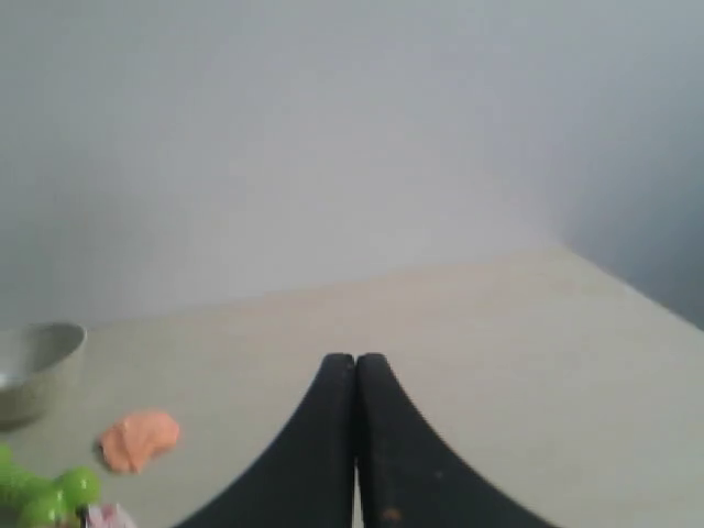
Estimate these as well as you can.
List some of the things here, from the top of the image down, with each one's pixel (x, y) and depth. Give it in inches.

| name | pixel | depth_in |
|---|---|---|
| metal bowl | [40, 364] | 22.8 |
| orange cloth | [136, 438] | 18.4 |
| green plush toy | [39, 502] | 15.0 |

